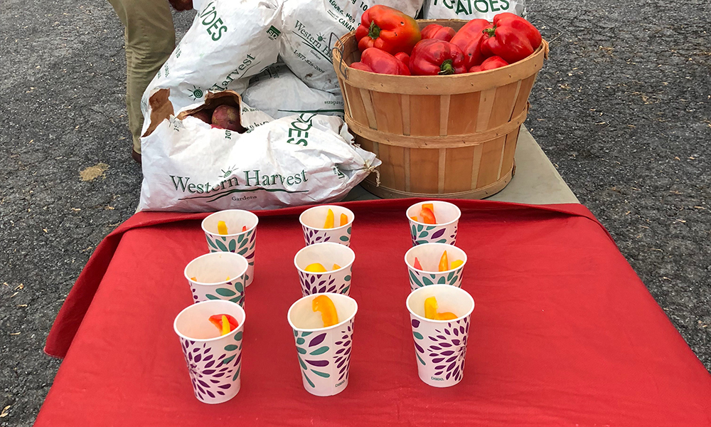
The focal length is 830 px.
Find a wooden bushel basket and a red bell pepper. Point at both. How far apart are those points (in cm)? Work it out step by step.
Wooden bushel basket: at (438, 122), depth ~ 130.9 cm
Red bell pepper: at (387, 30), depth ~ 142.3 cm
Difference in the image plane ~ 18.6 cm
Depth difference = 142.3 - 130.9 = 11.4 cm
Total distance = sqrt(difference in the image plane**2 + depth difference**2) = sqrt(18.6**2 + 11.4**2) = 21.8 cm
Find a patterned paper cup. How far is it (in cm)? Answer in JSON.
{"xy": [441, 334], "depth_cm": 91.6}
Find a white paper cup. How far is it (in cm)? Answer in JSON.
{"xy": [211, 350], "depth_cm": 90.8}
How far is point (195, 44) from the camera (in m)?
1.483
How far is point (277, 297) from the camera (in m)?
1.088
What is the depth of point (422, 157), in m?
1.357
